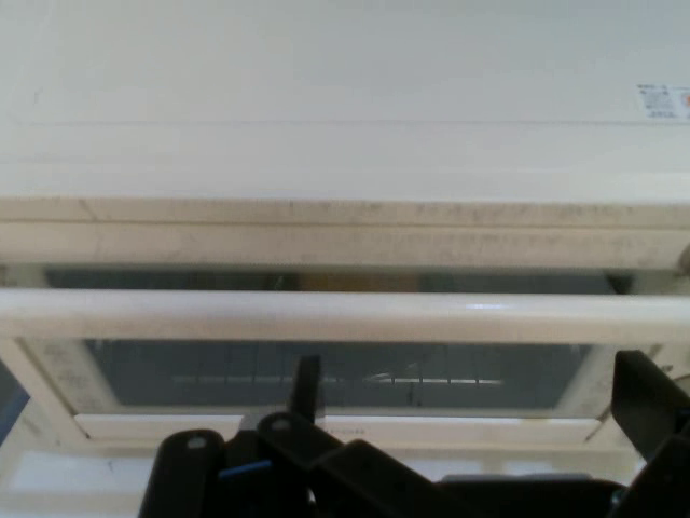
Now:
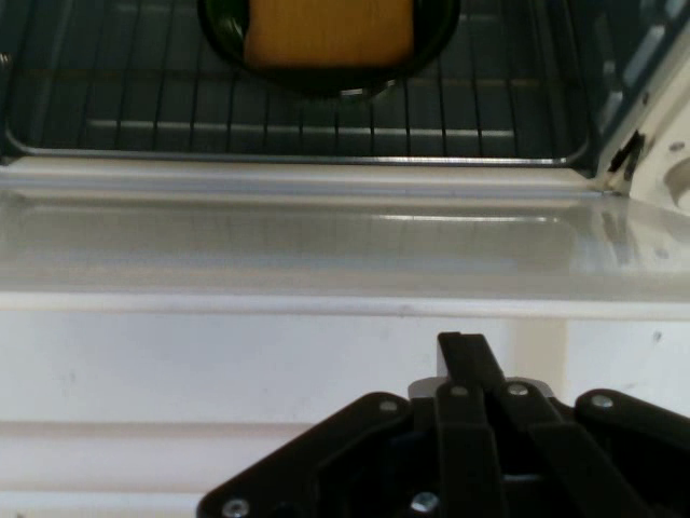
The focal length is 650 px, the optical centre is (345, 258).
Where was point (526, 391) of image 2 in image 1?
on the gripper
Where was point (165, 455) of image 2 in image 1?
out of view
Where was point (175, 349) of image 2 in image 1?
out of view
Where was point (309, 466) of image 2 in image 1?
on the gripper
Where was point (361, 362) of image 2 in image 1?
out of view
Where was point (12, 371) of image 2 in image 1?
out of view
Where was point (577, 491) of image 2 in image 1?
on the gripper
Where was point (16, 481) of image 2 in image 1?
out of view
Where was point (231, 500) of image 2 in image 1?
on the gripper
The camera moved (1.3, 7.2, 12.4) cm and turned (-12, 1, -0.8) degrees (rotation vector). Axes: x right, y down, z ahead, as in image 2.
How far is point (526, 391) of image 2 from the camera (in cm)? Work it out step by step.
In image 1: it moves with the camera, so can't triangulate
Depth ≈ 13.7 cm
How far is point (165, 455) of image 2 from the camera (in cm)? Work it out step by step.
In image 1: out of view, so can't triangulate
Depth ≈ 37.7 cm
